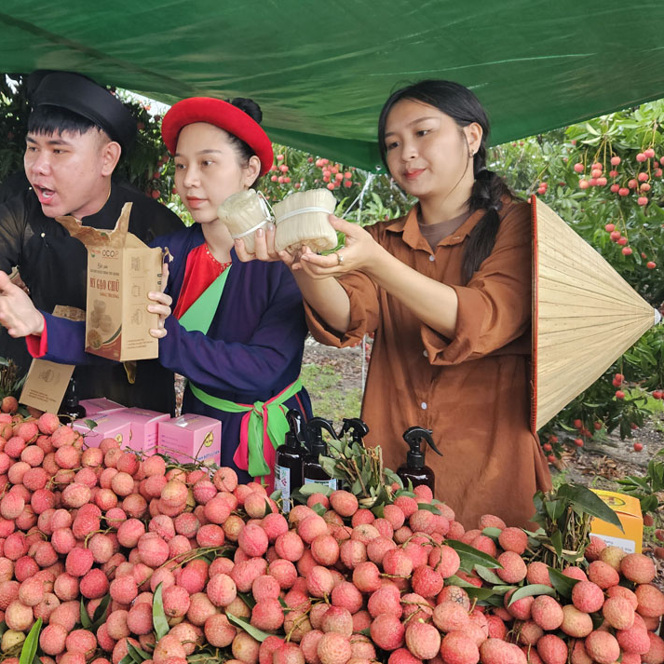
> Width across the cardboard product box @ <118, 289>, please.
Roughly 0.13 m
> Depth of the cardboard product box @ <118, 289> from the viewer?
Roughly 1.26 m
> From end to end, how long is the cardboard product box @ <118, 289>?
Roughly 0.25 m
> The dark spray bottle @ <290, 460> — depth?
Roughly 1.24 m
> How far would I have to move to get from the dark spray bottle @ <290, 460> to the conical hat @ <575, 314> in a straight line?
Roughly 0.53 m
